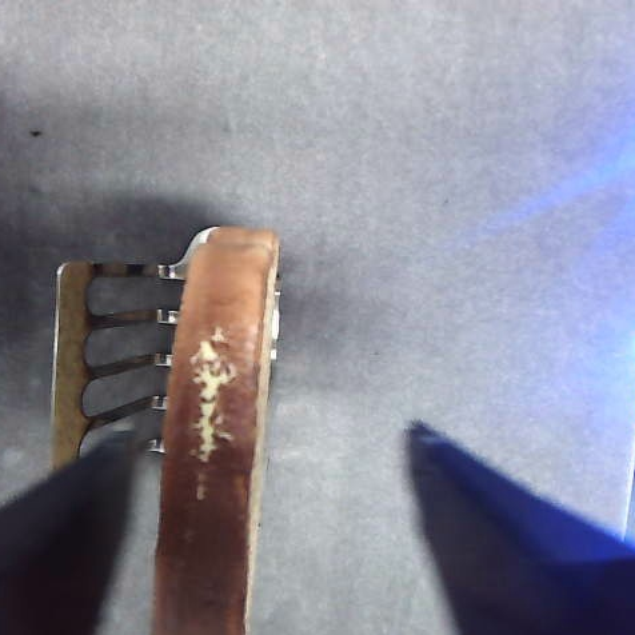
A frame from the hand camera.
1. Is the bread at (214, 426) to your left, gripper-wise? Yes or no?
Yes
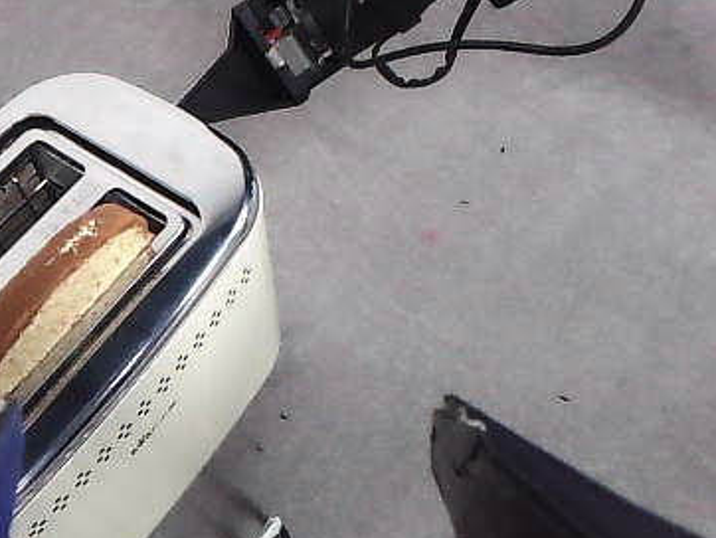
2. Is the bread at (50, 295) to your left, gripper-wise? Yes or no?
Yes
